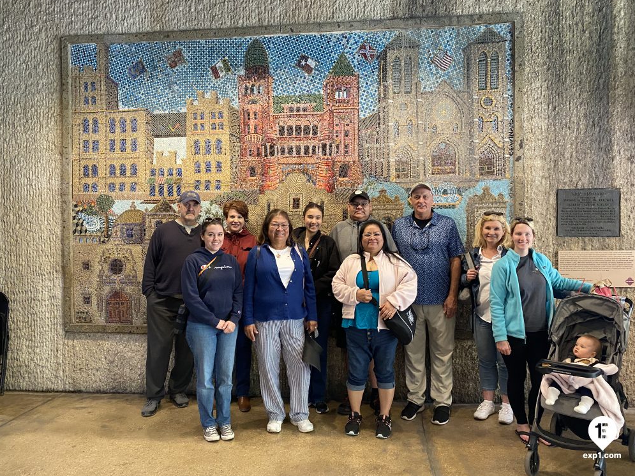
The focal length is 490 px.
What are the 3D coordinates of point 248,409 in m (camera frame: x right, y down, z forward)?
(-0.60, 1.49, 4.24)

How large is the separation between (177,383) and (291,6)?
12.0ft

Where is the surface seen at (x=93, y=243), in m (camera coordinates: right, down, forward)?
(-2.18, 0.05, 4.74)

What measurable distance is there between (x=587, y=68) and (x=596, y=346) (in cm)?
253

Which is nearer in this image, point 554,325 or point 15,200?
point 554,325

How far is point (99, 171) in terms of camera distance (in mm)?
4770

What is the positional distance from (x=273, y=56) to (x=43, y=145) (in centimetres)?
243

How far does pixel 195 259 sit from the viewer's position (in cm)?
359

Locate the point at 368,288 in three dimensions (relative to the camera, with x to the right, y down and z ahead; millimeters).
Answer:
(376, 368, 3574)

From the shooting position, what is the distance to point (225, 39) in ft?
15.1

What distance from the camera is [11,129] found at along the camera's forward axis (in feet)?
15.8

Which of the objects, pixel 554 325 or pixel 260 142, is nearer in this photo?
pixel 554 325

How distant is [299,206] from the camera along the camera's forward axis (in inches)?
180

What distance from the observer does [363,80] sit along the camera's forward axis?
4489mm

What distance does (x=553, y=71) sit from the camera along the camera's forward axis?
4305 millimetres

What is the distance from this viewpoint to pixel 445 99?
442 cm

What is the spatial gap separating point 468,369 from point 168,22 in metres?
4.31

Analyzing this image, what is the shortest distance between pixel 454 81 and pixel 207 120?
234cm

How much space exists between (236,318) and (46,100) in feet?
10.0

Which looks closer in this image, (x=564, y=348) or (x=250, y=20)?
(x=564, y=348)

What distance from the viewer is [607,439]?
9.42ft
